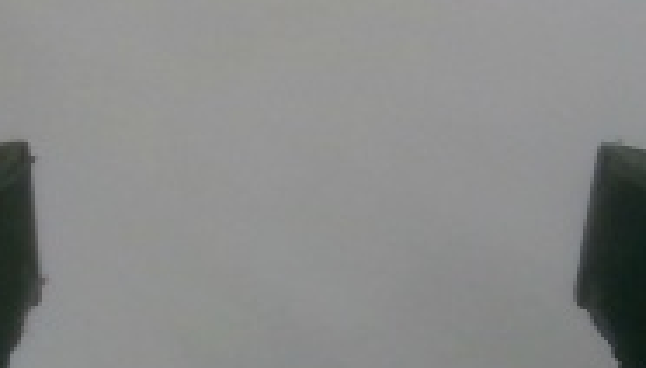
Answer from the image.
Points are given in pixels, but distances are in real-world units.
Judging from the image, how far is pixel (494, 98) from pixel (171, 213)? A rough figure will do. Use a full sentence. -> In the real scene, pixel (494, 98) and pixel (171, 213) are separated by 11 centimeters, point to point.
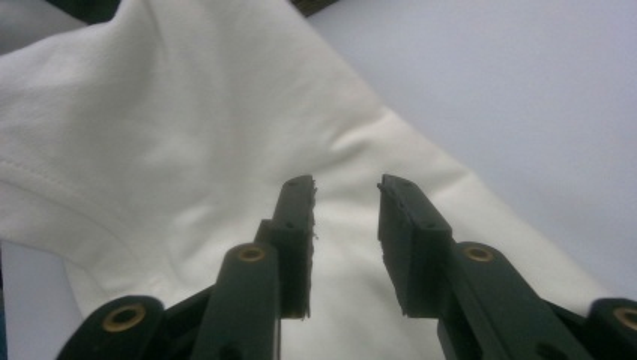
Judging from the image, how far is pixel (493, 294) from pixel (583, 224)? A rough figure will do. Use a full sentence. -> In the real scene, pixel (493, 294) and pixel (583, 224) are separated by 13 centimeters, point to point.
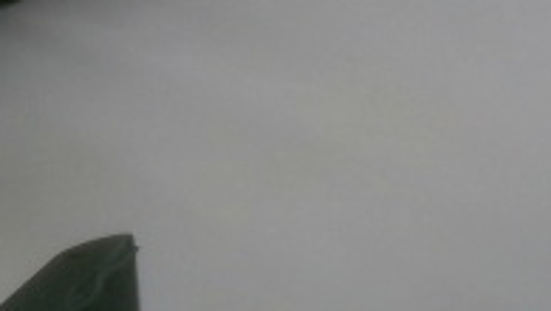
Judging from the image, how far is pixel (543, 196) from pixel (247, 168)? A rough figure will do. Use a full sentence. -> In the real scene, pixel (543, 196) and pixel (247, 168) are separated by 13 centimeters, point to point.
